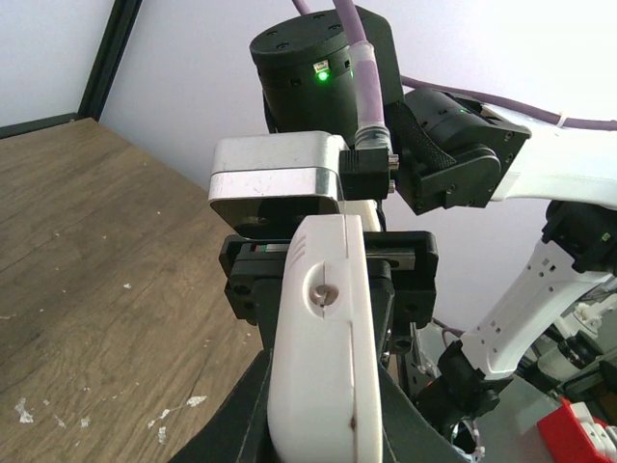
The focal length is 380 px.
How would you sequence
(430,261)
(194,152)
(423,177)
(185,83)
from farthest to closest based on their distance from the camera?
(194,152)
(185,83)
(423,177)
(430,261)

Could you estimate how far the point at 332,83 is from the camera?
0.590 feet

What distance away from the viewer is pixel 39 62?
22.45 inches

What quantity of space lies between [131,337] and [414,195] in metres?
0.345

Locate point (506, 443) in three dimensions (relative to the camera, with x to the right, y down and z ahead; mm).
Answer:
(343, 368, 660)

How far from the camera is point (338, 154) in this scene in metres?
0.125

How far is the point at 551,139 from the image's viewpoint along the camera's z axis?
26.3 cm

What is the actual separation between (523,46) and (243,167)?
67.4 cm

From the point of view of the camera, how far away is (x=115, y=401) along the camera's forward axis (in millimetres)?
352

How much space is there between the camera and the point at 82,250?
0.464m

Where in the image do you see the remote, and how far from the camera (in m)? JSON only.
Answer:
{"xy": [323, 358], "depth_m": 0.070}

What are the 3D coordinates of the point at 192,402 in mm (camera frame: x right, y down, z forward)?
(-126, 176, 394)

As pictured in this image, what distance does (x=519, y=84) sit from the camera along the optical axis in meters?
0.635

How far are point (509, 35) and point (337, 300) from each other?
703 millimetres

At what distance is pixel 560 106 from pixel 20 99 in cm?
88.1

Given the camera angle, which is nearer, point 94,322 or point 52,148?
point 94,322

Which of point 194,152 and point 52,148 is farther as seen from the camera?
point 194,152

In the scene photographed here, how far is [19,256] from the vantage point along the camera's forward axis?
0.410 m
